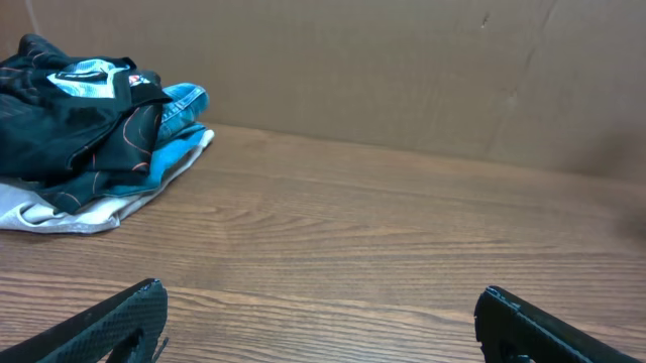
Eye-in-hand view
On which side, left or right, of the fingers is the black cloth near column 77, row 140?

Left.

how far forward along the approach axis is the black cloth near column 77, row 140 relative to the finger tips
A rough figure will do.

23 centimetres.

